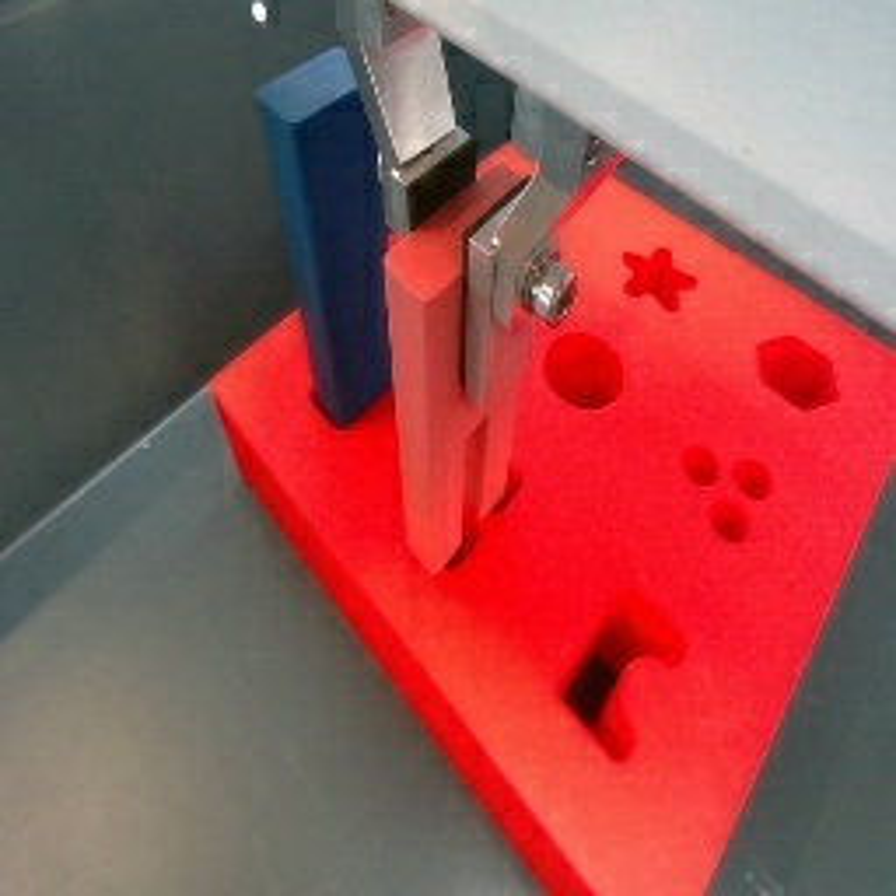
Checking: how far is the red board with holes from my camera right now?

21.9 centimetres

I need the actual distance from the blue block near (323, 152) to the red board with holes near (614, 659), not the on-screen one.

17.7 centimetres

